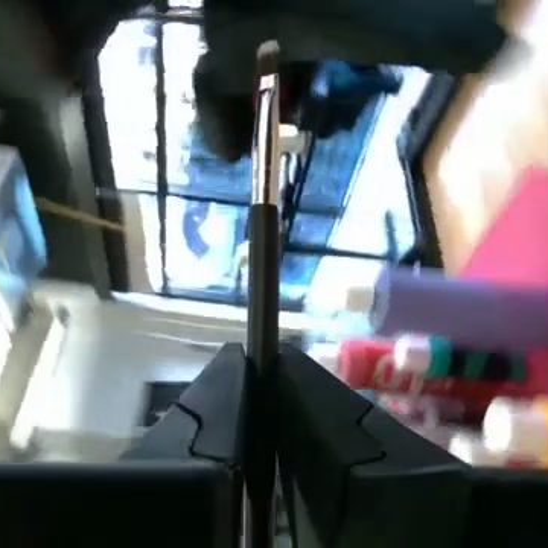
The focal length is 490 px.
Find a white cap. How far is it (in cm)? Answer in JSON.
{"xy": [411, 347], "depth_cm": 40.5}
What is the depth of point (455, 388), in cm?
43.2
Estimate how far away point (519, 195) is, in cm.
32.9
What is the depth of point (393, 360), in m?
0.438
